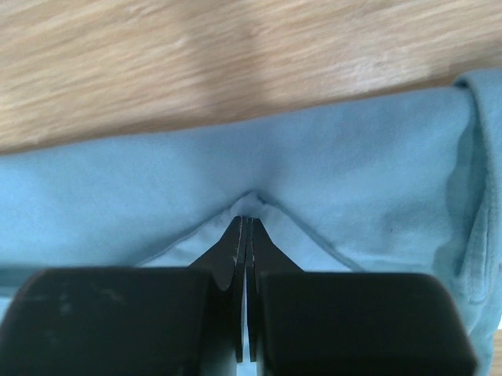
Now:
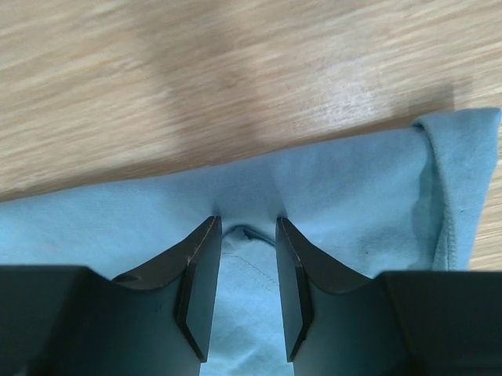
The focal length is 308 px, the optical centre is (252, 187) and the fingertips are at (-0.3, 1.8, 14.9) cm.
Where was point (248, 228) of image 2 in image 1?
[262, 192]
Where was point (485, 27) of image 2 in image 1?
out of view
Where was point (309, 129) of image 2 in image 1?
[334, 88]
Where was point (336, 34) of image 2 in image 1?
out of view
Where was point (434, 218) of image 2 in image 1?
[472, 192]
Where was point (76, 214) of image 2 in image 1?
[84, 169]
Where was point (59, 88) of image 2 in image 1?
[73, 33]
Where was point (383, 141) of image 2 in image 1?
[418, 100]
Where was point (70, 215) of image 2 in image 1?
[78, 170]
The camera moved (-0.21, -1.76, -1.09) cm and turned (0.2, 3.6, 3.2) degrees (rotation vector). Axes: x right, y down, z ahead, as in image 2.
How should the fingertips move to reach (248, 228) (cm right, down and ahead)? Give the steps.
Match in image 1: (262, 192)
Lens distortion: small
Without the rotation = (262, 192) rotated by (-0.2, -3.6, -3.2) degrees = (243, 193)
Parallax in y = 193 − 228 = -35 px
Pixels from centre = 193 − 187 = 6 px
Depth = (focal length × move down − pixels from centre × move ahead) / parallax = (308 × (-1.76) − 6 × (-1.09)) / (-35) = (-542.08 − (-6.54)) / (-35) = -535.54 / (-35) = 15.3 cm
Right of the camera = (x − centre x) × depth / focal length = (248 − 252) × 15.3 / 308 = -0.2 cm
Down from the camera = (y − centre y) × depth / focal length = (228 − 187) × 15.3 / 308 = 2.0 cm
Offset = (right, down, depth) − fingertips = (-0.2, 2.0, 15.3) − (-0.3, 1.8, 14.9) = (0.1, 0.2, 0.4) cm
Between the fingers? yes
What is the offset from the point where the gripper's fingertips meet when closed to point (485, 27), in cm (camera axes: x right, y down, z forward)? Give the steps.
Match in image 1: out of view, so can't triangulate
Depth by eye ≈ 13.2 cm
Right of the camera ≈ 10.1 cm
Down from the camera ≈ -7.0 cm
Offset = (right, down, depth) − fingertips = (10.1, -7.0, 13.2) − (-0.3, 1.8, 14.9) = (10.4, -8.8, -1.7) cm
Between the fingers? no
